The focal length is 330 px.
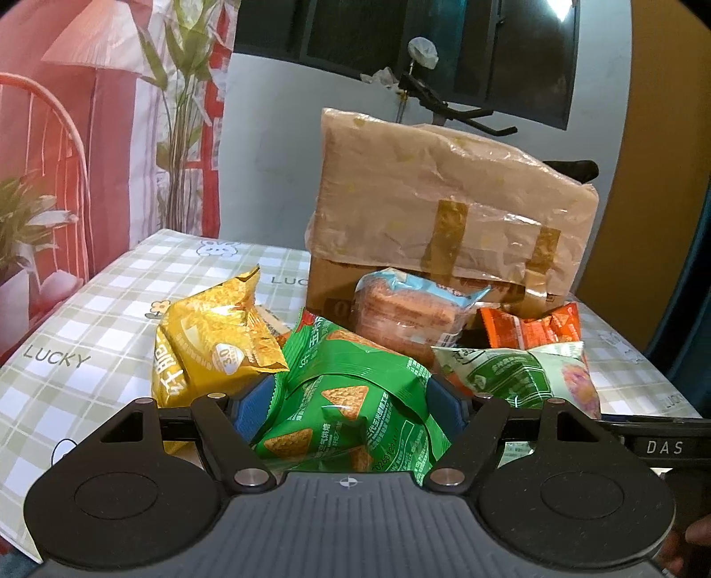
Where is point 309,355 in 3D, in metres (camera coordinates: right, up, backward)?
(-0.019, -0.026, -0.158)

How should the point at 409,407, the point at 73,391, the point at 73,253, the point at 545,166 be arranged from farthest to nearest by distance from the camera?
the point at 73,253
the point at 545,166
the point at 73,391
the point at 409,407

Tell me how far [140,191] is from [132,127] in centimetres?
12.8

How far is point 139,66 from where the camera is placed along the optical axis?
0.369m

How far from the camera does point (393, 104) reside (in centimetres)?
159.4

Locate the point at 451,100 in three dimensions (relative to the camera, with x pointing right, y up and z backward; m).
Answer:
(0.563, 1.104, -1.535)

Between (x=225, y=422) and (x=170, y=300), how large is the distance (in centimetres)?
33.9

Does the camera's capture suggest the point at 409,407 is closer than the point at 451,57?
Yes

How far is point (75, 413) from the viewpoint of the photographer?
19.2cm

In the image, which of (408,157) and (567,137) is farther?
(567,137)

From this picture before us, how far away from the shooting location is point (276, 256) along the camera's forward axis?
0.532 m

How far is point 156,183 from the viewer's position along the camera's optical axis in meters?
0.556

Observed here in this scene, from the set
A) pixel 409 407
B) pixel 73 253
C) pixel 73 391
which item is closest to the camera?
pixel 409 407

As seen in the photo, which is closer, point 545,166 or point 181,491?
point 181,491

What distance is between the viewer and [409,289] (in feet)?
0.892

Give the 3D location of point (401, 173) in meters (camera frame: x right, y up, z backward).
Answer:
(0.044, 0.107, -0.264)

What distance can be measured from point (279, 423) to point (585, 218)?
343 millimetres

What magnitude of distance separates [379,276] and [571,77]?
5.275ft

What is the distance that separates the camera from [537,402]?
176 mm

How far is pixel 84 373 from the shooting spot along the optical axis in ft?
0.760

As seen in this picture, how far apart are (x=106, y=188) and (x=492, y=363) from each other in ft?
1.883

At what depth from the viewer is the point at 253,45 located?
1.055m

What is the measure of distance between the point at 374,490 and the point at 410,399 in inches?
3.29
